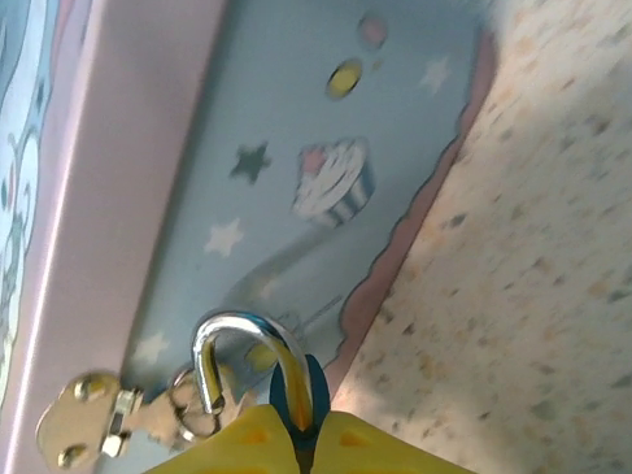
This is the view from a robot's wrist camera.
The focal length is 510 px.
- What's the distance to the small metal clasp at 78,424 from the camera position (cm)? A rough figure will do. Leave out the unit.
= 9
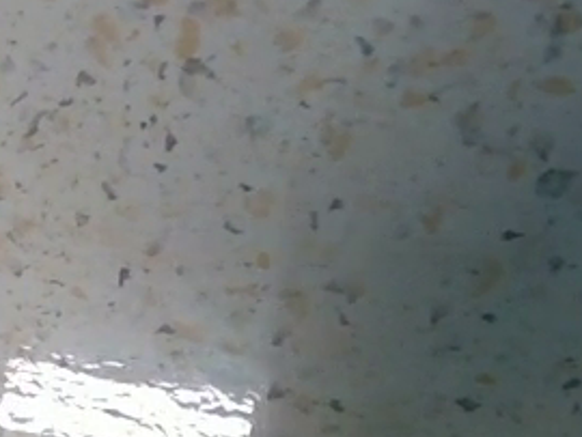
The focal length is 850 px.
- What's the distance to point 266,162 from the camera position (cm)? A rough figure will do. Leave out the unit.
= 10
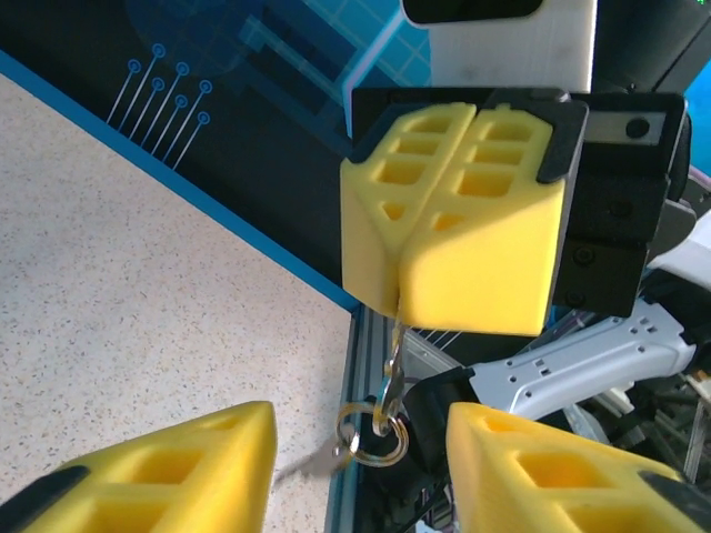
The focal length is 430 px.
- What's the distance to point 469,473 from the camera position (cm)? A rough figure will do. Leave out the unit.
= 8
